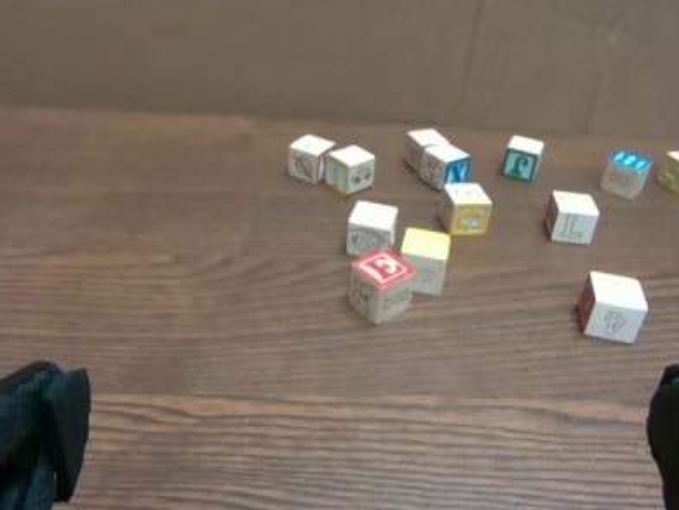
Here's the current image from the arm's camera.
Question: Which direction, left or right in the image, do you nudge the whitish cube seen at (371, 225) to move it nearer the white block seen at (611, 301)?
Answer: Right.

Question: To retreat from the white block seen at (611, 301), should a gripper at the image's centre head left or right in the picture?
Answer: Left.

